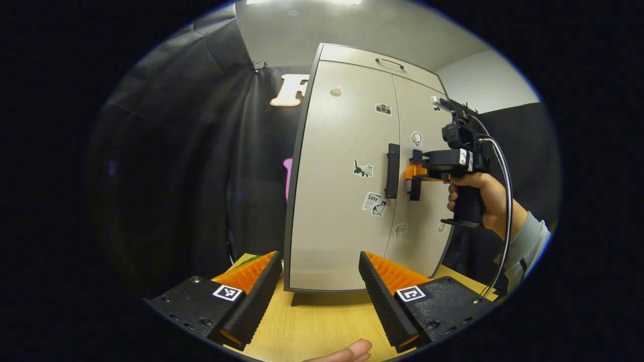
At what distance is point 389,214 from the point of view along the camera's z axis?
0.361m

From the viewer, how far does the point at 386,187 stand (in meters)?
0.334

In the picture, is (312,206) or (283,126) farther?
(283,126)

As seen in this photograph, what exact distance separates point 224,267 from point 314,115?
0.868 meters

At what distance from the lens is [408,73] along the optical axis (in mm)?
379

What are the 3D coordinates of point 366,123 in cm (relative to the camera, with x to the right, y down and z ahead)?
(11.1, -16.8, 35.9)

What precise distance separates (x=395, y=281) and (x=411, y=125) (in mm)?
434

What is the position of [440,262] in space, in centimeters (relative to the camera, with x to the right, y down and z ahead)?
(41.0, 30.9, 37.3)

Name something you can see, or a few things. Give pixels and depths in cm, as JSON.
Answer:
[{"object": "shoe cabinet", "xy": [347, 201], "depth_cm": 35.3}]

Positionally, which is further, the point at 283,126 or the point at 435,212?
the point at 283,126

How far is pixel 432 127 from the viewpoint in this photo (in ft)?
1.224

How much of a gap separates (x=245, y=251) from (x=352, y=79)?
0.987m

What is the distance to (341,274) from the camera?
358mm

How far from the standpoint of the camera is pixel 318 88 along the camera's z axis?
0.351m

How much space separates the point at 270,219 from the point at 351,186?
530mm

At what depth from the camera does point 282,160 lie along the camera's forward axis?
2.364 ft

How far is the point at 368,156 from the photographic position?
0.358 meters

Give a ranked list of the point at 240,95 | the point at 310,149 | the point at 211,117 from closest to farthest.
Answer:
1. the point at 310,149
2. the point at 211,117
3. the point at 240,95
